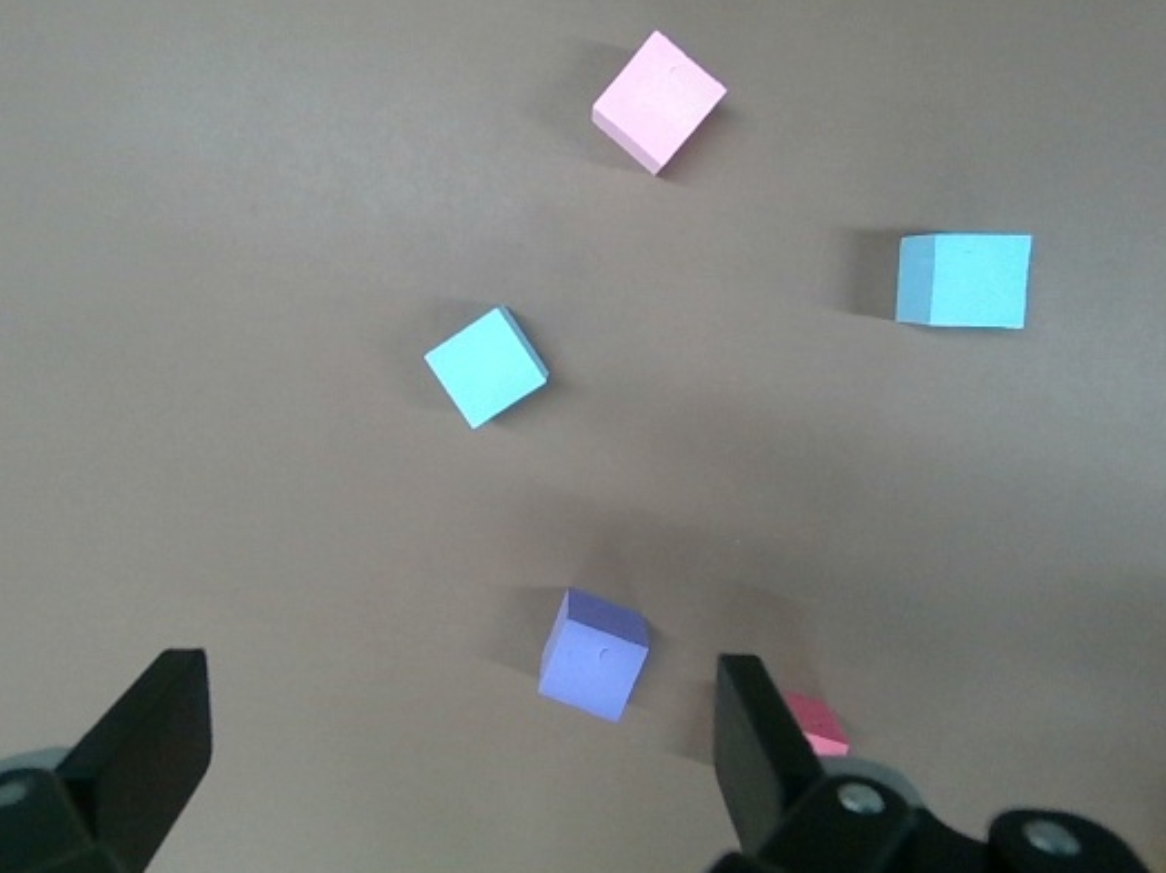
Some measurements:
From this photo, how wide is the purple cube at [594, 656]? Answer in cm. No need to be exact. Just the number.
7
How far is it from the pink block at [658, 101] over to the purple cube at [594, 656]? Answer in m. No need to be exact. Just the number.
0.38
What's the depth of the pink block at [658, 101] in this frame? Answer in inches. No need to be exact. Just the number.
22
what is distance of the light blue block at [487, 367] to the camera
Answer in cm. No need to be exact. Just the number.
58
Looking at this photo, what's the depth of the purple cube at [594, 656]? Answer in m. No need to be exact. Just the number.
0.60
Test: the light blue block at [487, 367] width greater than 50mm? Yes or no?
Yes.
